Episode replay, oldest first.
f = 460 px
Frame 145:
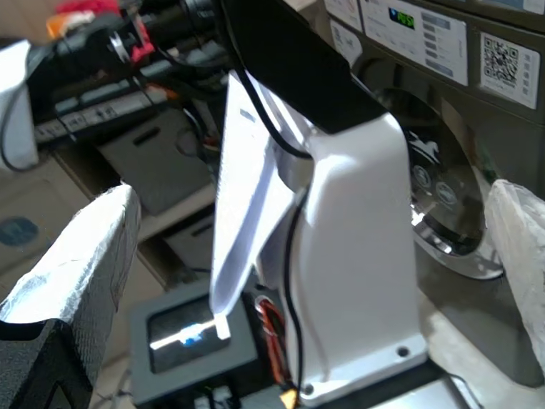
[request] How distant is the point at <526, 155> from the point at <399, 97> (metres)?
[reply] around 0.331 m
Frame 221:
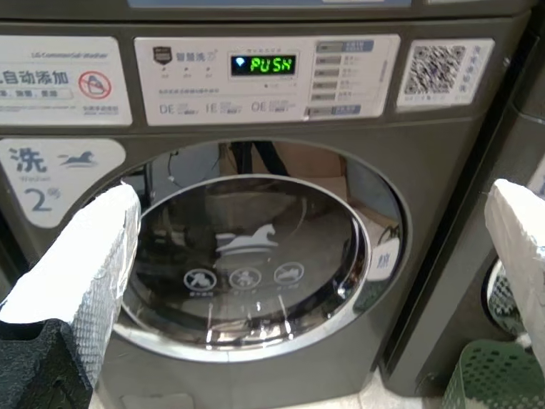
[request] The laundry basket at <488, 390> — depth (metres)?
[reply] around 1.103 m
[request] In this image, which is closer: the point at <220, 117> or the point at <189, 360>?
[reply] the point at <220, 117>
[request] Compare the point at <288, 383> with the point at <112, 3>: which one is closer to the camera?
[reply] the point at <112, 3>
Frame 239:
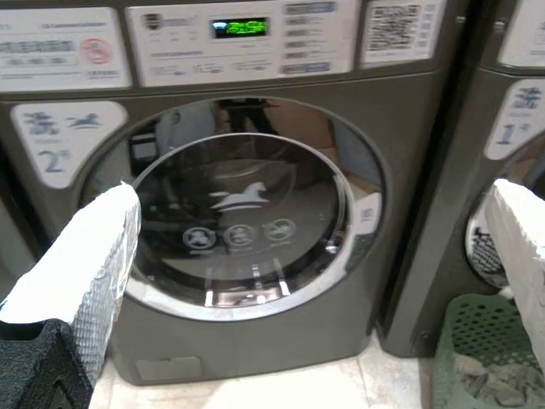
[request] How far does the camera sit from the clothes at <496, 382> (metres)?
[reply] around 1.131 m
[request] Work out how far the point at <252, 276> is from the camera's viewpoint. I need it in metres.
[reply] around 0.961 m
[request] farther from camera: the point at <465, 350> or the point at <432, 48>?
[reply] the point at <465, 350>
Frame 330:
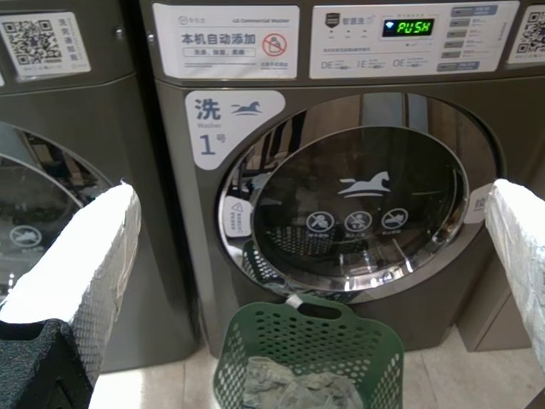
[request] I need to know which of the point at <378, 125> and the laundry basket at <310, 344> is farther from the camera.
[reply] the laundry basket at <310, 344>
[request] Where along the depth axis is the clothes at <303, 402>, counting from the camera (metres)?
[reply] around 1.123 m
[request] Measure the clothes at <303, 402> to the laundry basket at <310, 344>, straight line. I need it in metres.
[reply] around 0.140 m
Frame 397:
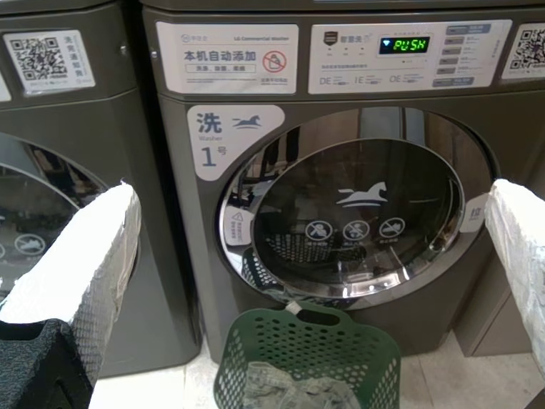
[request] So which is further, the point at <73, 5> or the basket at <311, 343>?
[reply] the basket at <311, 343>
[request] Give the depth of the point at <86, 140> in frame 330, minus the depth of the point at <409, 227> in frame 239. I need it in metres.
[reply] -0.247 m
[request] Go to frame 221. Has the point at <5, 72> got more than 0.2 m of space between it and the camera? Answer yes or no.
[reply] yes
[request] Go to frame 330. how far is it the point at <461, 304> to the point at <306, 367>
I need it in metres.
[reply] around 0.470 m
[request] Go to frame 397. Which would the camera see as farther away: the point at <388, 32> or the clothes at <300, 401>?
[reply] the clothes at <300, 401>
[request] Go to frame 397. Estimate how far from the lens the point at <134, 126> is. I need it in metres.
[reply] around 0.769 m
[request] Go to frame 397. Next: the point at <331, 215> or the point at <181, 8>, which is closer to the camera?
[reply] the point at <181, 8>
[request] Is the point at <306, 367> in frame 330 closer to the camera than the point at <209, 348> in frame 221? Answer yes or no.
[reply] no
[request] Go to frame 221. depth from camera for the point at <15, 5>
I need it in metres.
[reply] around 0.439 m
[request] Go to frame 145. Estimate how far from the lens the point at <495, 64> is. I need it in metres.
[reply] around 0.655 m
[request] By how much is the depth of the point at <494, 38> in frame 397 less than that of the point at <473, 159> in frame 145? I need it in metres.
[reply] 0.176 m
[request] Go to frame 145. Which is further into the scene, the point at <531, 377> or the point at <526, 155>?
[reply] the point at <531, 377>
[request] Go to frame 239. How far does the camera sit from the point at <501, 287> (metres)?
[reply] around 1.034 m
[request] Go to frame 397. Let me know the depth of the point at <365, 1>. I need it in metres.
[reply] around 0.605 m
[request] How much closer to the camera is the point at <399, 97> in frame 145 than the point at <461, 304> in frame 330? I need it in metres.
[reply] 0.305 m
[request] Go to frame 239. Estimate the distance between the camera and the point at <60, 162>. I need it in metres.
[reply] around 0.697 m
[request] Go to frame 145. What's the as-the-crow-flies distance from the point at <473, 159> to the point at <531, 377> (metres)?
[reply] around 0.652 m
